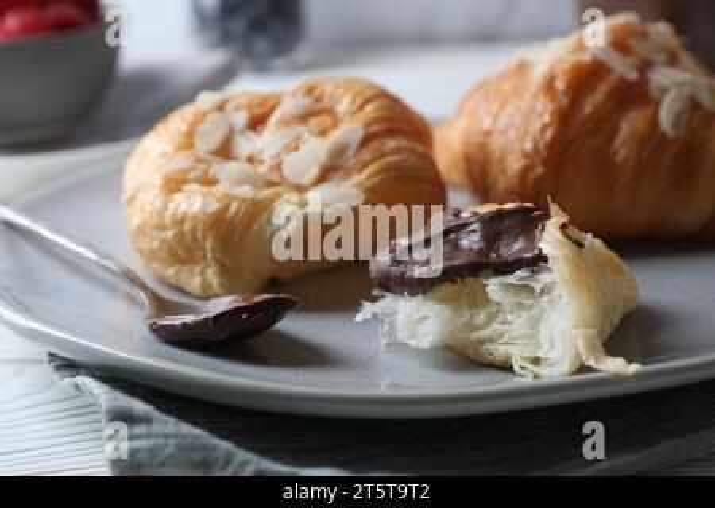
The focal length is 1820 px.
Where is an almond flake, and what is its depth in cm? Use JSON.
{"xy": [336, 194], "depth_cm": 55.9}
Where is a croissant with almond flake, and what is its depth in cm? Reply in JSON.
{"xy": [267, 173], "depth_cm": 56.6}
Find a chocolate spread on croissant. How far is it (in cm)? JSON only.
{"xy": [471, 250], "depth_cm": 48.8}
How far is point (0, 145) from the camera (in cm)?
73.9
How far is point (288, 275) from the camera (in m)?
0.555
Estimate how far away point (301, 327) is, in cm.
51.8
